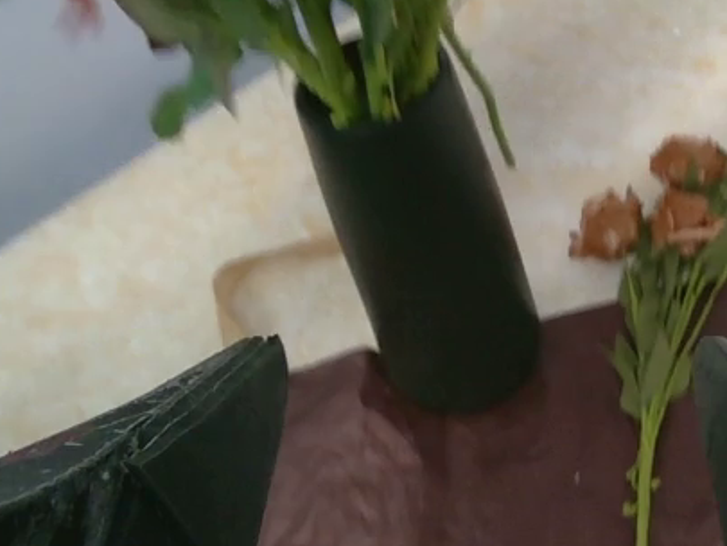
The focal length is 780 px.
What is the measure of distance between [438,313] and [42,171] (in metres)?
0.464

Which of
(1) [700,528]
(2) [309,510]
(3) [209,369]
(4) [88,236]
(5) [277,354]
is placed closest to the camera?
(3) [209,369]

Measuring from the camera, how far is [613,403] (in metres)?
0.436

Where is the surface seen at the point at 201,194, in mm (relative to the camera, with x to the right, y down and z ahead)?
(-126, -64, 659)

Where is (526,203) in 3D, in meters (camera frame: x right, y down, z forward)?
(0.119, -0.050, 0.554)

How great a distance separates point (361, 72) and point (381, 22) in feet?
0.111

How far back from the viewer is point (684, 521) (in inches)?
15.03

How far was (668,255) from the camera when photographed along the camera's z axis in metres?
0.455

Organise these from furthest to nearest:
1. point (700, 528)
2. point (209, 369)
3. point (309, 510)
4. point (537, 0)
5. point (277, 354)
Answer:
1. point (537, 0)
2. point (309, 510)
3. point (700, 528)
4. point (277, 354)
5. point (209, 369)

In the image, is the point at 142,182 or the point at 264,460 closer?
the point at 264,460

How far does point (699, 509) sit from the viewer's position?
1.256 ft

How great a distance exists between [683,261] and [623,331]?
0.058m

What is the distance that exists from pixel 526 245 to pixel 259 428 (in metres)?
0.415

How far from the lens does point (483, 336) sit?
41.8 centimetres

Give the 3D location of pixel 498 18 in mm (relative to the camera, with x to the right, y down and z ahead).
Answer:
(127, -240, 715)

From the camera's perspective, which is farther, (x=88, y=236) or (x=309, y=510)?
(x=88, y=236)

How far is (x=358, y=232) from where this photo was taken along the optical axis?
1.216 feet

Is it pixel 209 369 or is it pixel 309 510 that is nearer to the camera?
pixel 209 369

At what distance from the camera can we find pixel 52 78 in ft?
2.269

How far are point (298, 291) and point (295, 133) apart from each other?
0.178 meters

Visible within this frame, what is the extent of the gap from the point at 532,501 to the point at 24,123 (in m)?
0.527

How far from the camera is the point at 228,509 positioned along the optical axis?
0.125 meters

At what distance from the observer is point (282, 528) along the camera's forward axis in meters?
0.443
